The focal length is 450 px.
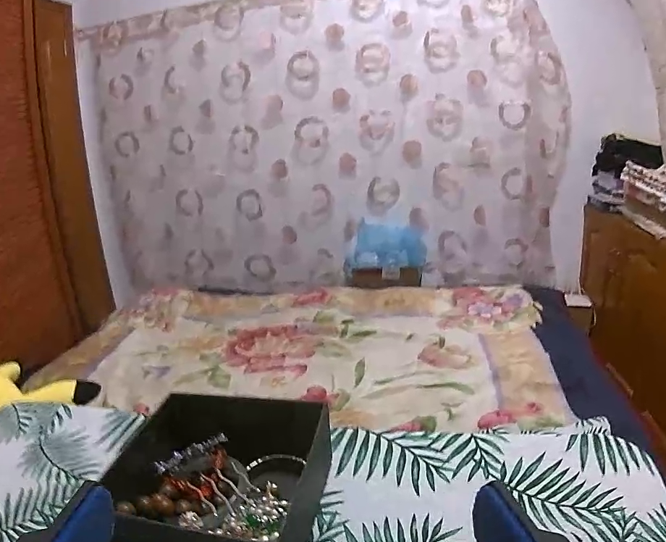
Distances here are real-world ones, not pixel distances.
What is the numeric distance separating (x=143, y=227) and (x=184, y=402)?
7.062 ft

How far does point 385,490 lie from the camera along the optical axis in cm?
28.5

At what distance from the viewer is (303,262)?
7.231 ft

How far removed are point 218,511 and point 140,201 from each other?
2.24 m

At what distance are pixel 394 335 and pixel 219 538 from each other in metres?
1.02

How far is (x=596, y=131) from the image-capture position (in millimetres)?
1828

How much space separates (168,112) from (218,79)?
0.997 ft

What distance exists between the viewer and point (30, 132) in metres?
1.12

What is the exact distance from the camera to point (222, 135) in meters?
2.07

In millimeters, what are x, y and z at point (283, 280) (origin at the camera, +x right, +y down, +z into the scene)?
(-247, 44, 2235)

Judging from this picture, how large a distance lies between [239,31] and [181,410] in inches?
81.93

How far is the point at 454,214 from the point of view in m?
2.05

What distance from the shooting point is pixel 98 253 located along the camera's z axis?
2225mm

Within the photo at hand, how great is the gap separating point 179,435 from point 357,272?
5.596 ft

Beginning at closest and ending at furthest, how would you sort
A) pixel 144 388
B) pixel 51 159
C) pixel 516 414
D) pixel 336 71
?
1. pixel 516 414
2. pixel 144 388
3. pixel 51 159
4. pixel 336 71

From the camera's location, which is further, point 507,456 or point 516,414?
point 516,414

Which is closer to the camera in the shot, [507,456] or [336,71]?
[507,456]

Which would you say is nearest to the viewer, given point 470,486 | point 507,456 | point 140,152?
point 470,486

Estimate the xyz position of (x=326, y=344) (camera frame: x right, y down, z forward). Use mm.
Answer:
(-16, 193, 1166)

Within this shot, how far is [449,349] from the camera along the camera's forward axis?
1.10 m

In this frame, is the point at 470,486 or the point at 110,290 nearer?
the point at 470,486

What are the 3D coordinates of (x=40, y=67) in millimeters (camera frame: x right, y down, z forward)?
(-911, -731, 1125)

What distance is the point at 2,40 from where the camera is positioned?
0.94 m
